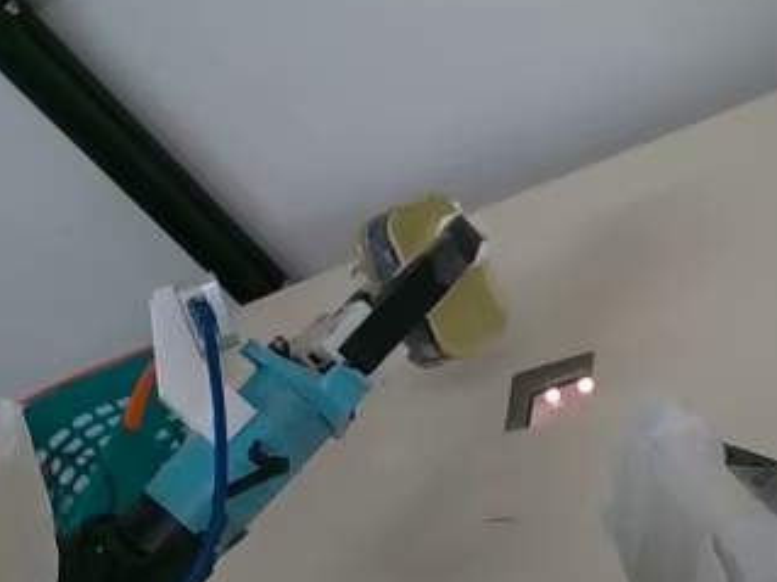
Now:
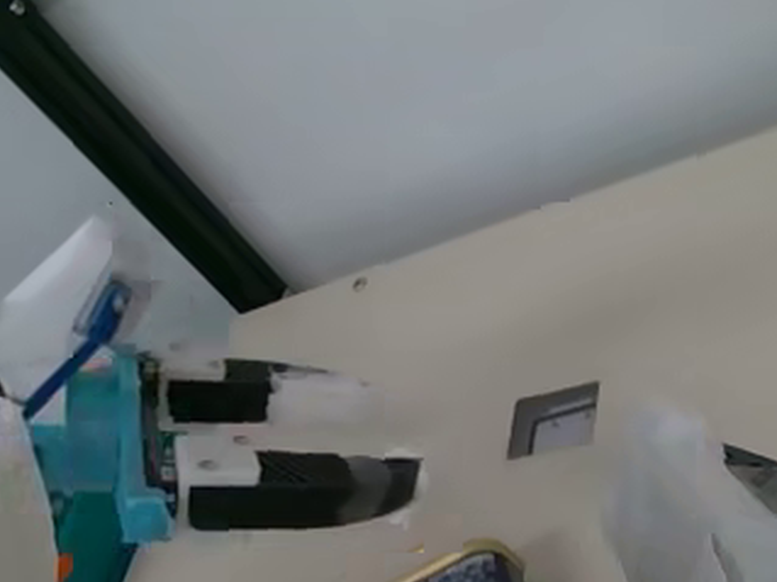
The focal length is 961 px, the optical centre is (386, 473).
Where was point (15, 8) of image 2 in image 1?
[11, 8]
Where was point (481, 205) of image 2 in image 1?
[474, 189]
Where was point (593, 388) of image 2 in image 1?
[587, 359]
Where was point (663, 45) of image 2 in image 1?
[647, 21]
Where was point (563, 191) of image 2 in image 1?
[555, 171]
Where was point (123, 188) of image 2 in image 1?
[121, 184]
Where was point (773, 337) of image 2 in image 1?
[762, 302]
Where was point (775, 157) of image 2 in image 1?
[761, 127]
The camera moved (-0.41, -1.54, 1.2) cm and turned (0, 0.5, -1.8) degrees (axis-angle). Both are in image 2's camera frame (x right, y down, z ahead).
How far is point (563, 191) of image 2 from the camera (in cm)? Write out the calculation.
In image 1: (555, 171)
Lens distortion: small
With the camera's turn undone = (555, 171) rotated by (0, -0.5, 1.8) degrees = (556, 177)
Parallax in y = 177 − 191 = -14 px
Pixels from centre = 177 − 473 = -296 px
Depth = (focal length × move down − pixels from centre × move ahead) / parallax = (961 × (-1.54) − (-296) × 1.2) / (-14) = (-1479.94 − (-355.2)) / (-14) = -1124.74 / (-14) = 80.3 cm
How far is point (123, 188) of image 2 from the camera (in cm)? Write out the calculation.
In image 1: (121, 184)
Lens distortion: small
With the camera's turn undone = (121, 184) rotated by (0, -0.5, 1.8) degrees = (121, 175)
Parallax in y = 175 − 188 = -13 px
Pixels from centre = 175 − 473 = -298 px
Depth = (focal length × move down − pixels from centre × move ahead) / parallax = (961 × (-1.54) − (-298) × 1.2) / (-13) = (-1479.94 − (-357.6)) / (-13) = -1122.34 / (-13) = 86.3 cm
